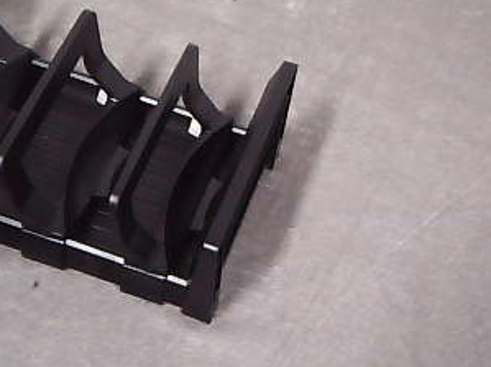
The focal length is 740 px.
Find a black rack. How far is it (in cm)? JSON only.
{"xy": [120, 185], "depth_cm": 33.3}
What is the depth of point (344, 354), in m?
0.385
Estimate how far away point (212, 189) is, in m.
0.410
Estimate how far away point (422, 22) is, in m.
0.503
